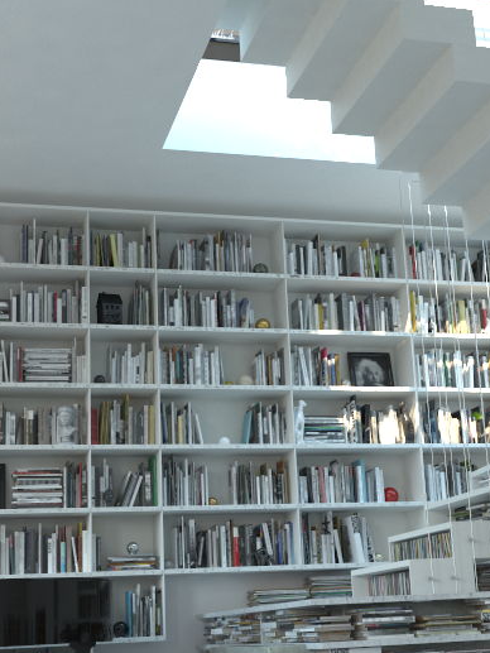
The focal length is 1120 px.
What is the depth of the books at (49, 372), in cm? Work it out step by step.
Opposite edges: (22, 374), (70, 373)
True size ≈ 29.2 cm
Size in pixels = √((70 - 22)² + (374 - 373)²) = 48 px
Depth = focal length × true size / size in pixels = 1120 × 29.2 / 48 = 681.3 cm
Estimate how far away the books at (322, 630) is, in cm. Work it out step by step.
Opposite edges: (293, 629), (353, 630)
True size ≈ 25.9 cm
Size in pixels = √((353 - 293)² + (630 - 629)²) = 60 px
Depth = focal length × true size / size in pixels = 1120 × 25.9 / 60 = 483.5 cm
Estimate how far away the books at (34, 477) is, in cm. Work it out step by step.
Opposite edges: (12, 476), (62, 476)
True size ≈ 29.4 cm
Size in pixels = 62 - 12 = 50 px
Depth = focal length × true size / size in pixels = 1120 × 29.4 / 50 = 658.6 cm
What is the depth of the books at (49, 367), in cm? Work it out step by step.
Opposite edges: (22, 367), (70, 366)
True size ≈ 29.5 cm
Size in pixels = √((70 - 22)² + (367 - 366)²) = 48 px
Depth = focal length × true size / size in pixels = 1120 × 29.5 / 48 = 688.3 cm
